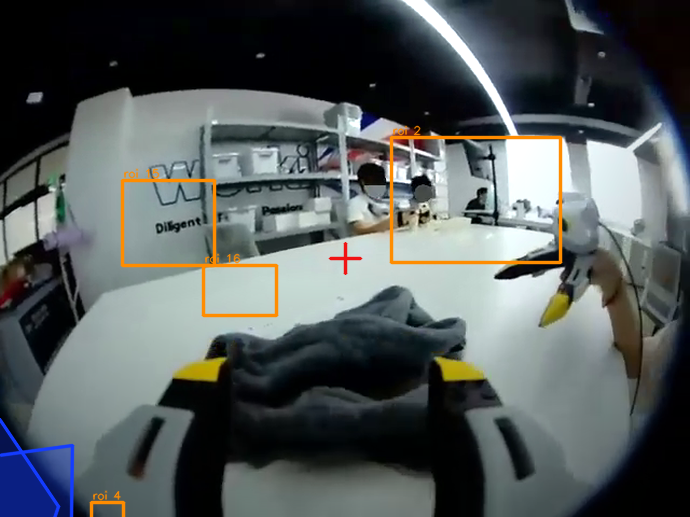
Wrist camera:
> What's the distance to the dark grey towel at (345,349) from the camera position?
Around 17.2 centimeters.
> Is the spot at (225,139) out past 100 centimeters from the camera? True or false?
True.
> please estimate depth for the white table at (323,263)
Around 75.0 centimeters.
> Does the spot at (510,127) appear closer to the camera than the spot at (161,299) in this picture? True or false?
False.
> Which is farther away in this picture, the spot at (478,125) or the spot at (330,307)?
The spot at (478,125).
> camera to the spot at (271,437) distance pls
Around 11.7 centimeters.
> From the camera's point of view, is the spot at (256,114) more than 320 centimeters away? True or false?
False.
